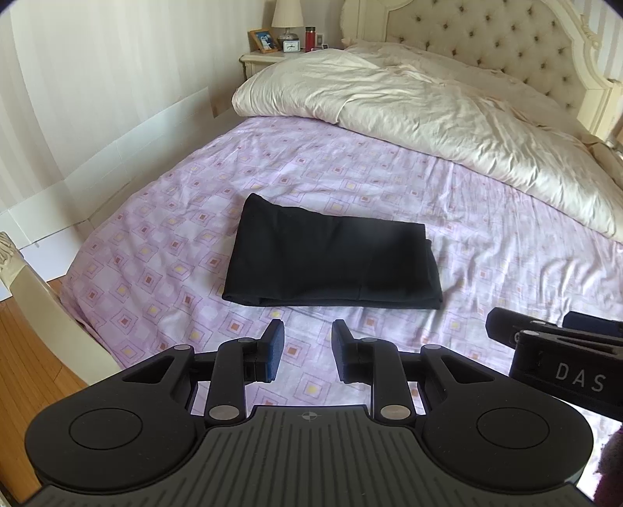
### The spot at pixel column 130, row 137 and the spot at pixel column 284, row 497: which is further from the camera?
The spot at pixel column 130, row 137 is the farther one.

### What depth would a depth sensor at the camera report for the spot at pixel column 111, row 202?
1118 millimeters.

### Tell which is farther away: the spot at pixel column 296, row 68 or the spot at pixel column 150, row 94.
The spot at pixel column 150, row 94 is further.

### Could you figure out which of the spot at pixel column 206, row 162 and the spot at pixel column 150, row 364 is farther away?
Probably the spot at pixel column 206, row 162.

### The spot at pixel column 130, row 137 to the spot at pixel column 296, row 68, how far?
About 853 millimeters.

